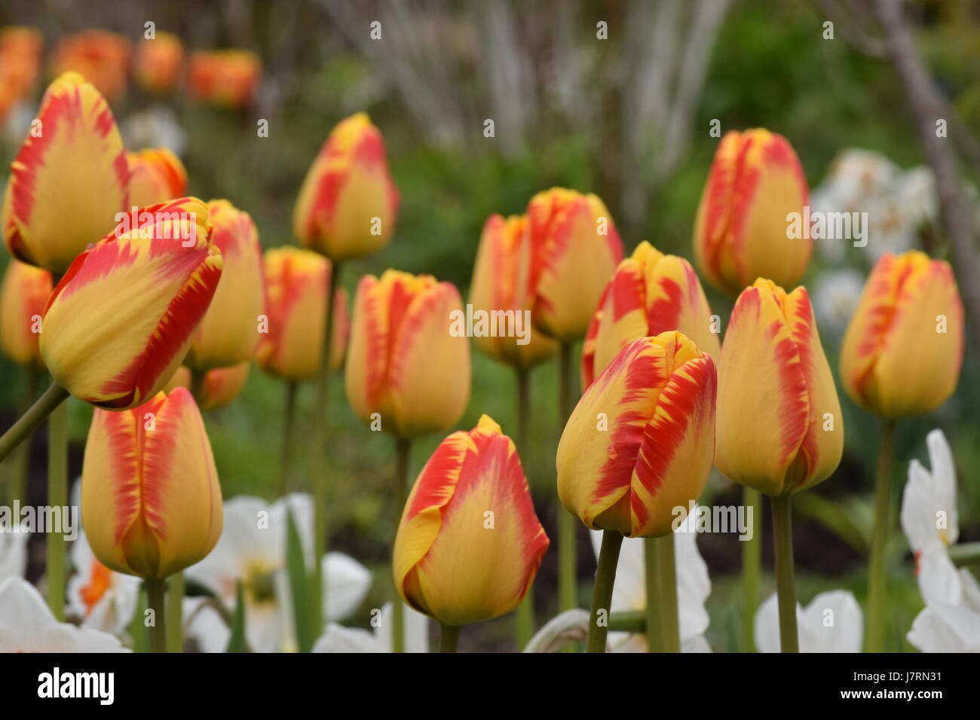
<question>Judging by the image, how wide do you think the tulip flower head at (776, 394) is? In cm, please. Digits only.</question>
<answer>3.8</answer>
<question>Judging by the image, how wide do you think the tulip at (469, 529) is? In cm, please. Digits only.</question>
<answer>4.6</answer>
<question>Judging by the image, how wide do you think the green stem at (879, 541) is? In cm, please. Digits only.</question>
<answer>0.6</answer>
